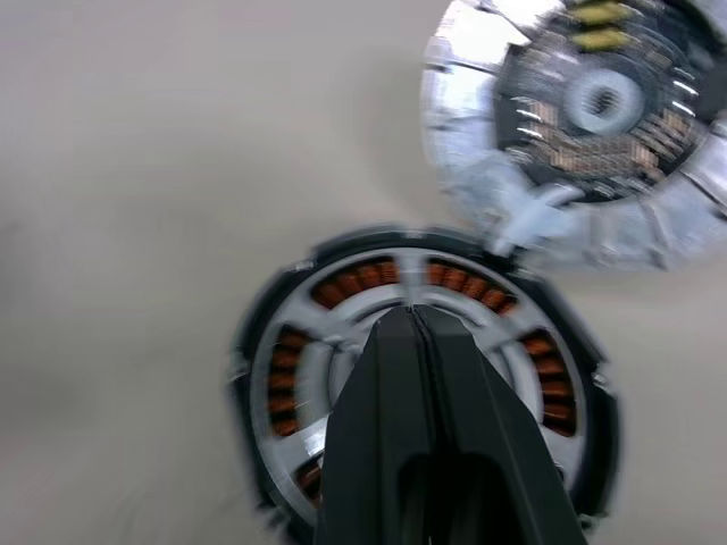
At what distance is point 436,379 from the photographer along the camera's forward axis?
0.07 m

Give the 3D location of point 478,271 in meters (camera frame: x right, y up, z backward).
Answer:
(0.030, 0.000, -0.112)

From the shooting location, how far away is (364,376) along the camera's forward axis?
0.07 m

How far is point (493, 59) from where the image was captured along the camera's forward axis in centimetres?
11.8

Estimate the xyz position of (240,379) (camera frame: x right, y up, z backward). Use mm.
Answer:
(-27, -25, -104)

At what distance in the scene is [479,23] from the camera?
0.12 meters

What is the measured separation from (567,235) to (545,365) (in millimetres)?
35

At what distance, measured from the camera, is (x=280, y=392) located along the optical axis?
104mm

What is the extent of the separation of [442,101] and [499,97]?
0.01m

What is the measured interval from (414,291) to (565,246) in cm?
4.3

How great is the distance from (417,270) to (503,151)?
0.04 meters

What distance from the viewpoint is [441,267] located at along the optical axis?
113 mm

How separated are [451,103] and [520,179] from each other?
2.8cm

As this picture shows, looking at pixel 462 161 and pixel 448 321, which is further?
pixel 462 161

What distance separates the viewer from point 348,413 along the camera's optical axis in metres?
0.06

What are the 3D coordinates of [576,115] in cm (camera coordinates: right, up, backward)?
(5.8, 4.2, -11.7)

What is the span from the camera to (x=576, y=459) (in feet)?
0.34

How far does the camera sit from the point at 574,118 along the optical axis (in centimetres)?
11.7

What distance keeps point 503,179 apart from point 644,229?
37 mm
